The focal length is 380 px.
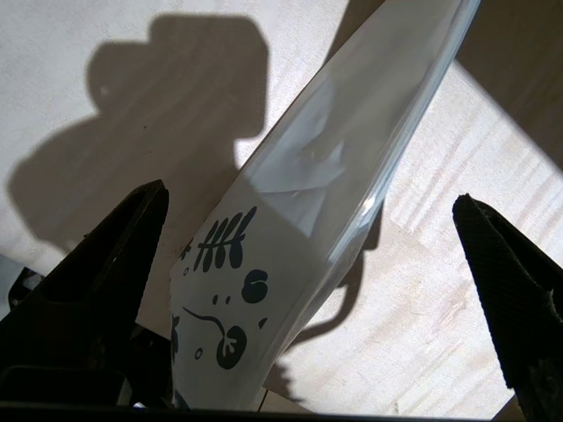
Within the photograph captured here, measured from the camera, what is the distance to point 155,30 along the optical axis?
0.157 m

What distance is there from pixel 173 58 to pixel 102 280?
11.6 cm

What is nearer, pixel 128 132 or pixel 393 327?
pixel 128 132

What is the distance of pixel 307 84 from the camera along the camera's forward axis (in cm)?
16.8

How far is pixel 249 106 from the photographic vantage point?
171 mm

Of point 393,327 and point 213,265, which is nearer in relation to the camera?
point 213,265

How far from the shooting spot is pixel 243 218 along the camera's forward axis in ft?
0.440

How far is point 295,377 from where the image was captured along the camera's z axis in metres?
0.221

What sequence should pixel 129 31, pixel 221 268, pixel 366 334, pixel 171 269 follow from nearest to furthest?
1. pixel 221 268
2. pixel 129 31
3. pixel 171 269
4. pixel 366 334

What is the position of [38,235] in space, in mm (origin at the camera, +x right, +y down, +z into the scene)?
(-115, 12, 177)

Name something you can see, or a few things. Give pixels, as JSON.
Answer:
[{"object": "printed bag", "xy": [278, 234]}]

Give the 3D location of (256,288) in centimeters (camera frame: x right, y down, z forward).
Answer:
(-0.8, 2.3, 11.4)

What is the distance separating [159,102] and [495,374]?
0.252 meters

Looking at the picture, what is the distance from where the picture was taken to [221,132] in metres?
0.173

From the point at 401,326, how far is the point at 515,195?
0.095 m

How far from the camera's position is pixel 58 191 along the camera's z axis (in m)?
0.172

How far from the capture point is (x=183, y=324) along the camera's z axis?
5.38 inches

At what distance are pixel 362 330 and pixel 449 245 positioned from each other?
0.221 feet
